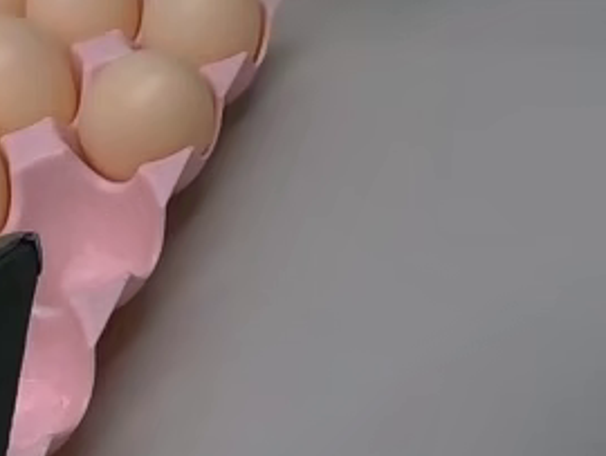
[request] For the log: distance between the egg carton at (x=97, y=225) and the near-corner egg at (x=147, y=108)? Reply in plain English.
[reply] The straight-line distance between the egg carton at (x=97, y=225) and the near-corner egg at (x=147, y=108) is 0.035 metres.
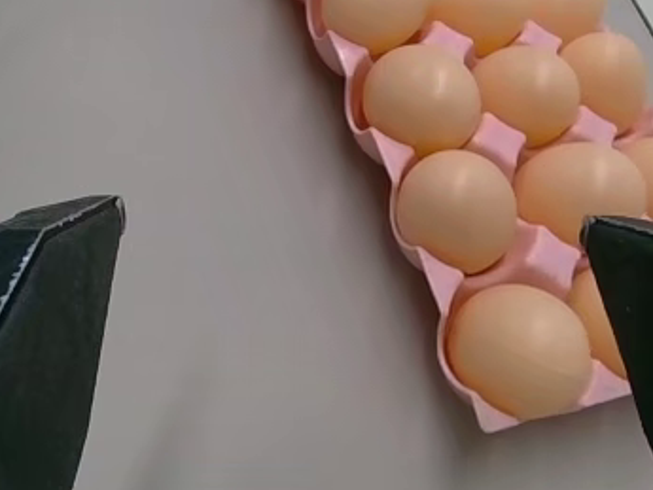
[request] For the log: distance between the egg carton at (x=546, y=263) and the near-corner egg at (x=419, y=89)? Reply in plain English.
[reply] The straight-line distance between the egg carton at (x=546, y=263) and the near-corner egg at (x=419, y=89) is 0.071 metres.
